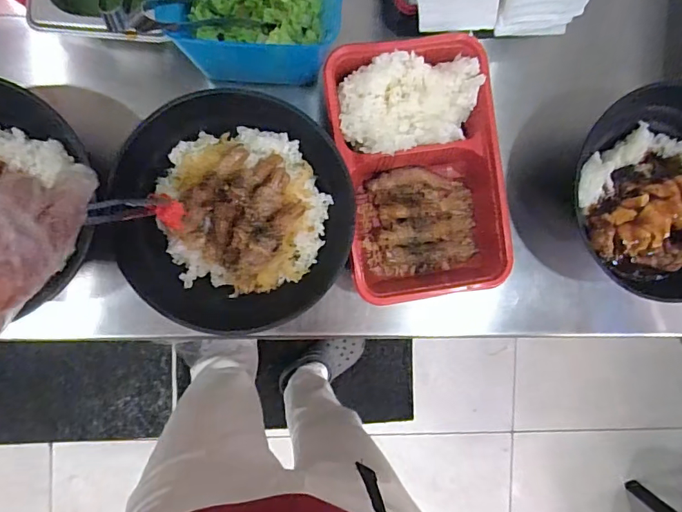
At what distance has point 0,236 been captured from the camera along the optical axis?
0.20 metres

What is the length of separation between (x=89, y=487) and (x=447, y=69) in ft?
4.20

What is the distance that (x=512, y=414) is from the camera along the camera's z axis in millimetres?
1299

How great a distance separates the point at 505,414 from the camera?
1292 mm

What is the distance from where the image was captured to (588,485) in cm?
132.1

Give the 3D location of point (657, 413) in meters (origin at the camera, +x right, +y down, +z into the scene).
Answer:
(0.969, 0.483, 1.431)

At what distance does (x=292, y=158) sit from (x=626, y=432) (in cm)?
141.6

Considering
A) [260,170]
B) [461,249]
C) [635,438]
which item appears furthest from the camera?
[635,438]

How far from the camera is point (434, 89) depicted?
399mm

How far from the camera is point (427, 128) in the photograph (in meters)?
0.39

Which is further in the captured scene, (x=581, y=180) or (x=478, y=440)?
(x=478, y=440)

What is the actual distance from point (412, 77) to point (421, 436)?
1.08 m

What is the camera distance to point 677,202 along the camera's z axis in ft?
1.35

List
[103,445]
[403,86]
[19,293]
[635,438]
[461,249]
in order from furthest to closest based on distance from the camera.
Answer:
[635,438] → [103,445] → [461,249] → [403,86] → [19,293]

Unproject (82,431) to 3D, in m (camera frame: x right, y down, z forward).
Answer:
(-0.642, 0.434, 1.165)

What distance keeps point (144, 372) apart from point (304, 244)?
0.97 meters

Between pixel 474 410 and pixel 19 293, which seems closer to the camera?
pixel 19 293

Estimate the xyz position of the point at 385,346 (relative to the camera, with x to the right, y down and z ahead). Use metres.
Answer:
(0.119, 0.241, 1.248)

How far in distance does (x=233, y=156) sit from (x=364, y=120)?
0.12 meters

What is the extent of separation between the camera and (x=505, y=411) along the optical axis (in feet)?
4.25

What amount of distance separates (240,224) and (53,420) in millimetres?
1104

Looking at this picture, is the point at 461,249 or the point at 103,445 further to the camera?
the point at 103,445

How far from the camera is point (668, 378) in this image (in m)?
1.40
